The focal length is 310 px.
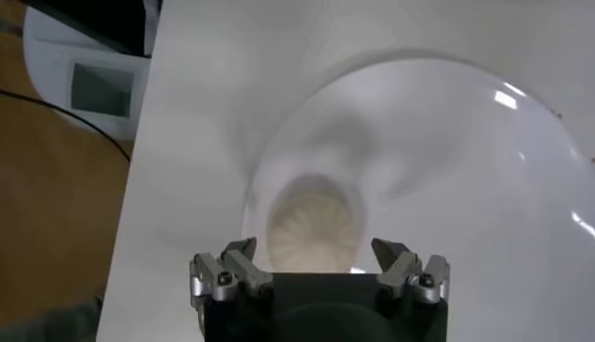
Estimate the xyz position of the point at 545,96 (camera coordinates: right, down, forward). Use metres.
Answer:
(0.238, -0.074, 0.293)

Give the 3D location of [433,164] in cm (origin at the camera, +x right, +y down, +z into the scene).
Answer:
(12.5, -0.8, 28.7)

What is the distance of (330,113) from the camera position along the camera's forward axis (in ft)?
0.92

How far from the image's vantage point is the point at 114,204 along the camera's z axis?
1002mm

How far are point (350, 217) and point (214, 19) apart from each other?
0.772ft

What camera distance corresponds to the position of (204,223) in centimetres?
28.7

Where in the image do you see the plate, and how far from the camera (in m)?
[446,139], 0.287 m

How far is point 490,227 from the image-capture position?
28.4 cm

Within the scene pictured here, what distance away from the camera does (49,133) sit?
1017 mm

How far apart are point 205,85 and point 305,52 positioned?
103mm

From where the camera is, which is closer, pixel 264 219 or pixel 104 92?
pixel 264 219

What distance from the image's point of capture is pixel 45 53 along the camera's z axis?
81.7cm

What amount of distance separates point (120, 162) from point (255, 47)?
2.961 feet

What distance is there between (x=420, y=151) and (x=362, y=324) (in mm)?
202

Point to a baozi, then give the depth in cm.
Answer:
(314,223), 28.1 cm

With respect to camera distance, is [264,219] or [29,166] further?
[29,166]

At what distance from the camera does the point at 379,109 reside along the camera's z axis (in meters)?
0.28

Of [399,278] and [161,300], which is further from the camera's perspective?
[161,300]

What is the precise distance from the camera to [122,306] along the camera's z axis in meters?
0.28
